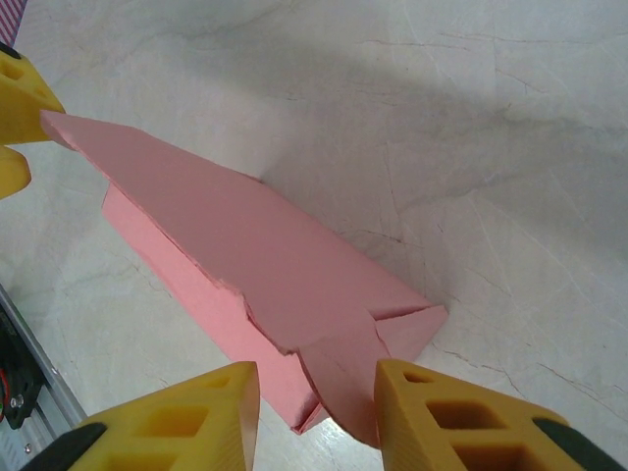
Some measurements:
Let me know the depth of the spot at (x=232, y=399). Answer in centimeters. about 7.2 centimeters
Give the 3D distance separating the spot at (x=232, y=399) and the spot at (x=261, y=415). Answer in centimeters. about 20.4 centimeters
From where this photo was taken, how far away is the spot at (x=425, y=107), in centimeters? about 21.7 centimeters
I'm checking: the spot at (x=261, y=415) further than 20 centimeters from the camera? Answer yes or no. yes
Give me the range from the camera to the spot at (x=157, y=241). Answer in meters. about 0.160 meters
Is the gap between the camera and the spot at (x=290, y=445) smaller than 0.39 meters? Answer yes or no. yes
